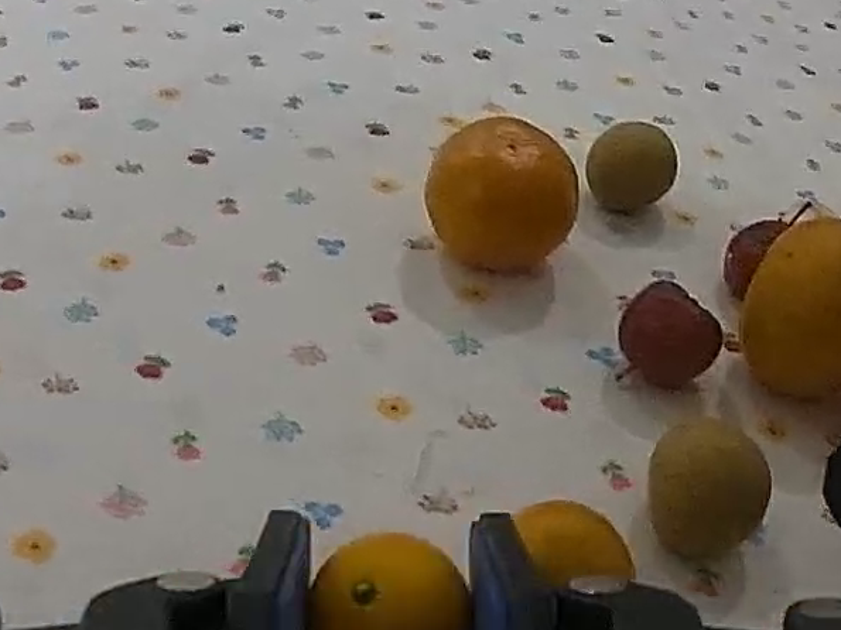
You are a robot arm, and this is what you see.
> Looking at the dark red fruit at (670, 336), how wide is it?
2.3 cm
> What's the z-distance of the brownish-green round fruit at (631, 165) from the camera?
29.1 cm
> How far is the dark red fruit at (670, 336) from where the picture was taken?
23.2 cm
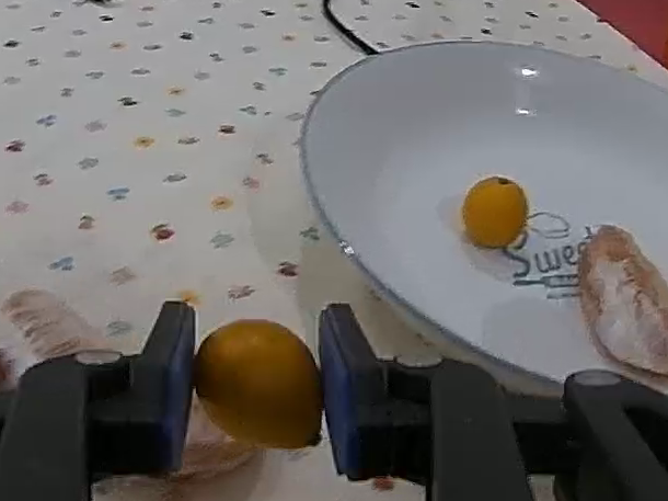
> Looking at the small orange fruit at (492, 212), how wide is it?
2.5 cm
> What's the z-distance of the small orange fruit at (492, 212) from the camera?
28.4 cm
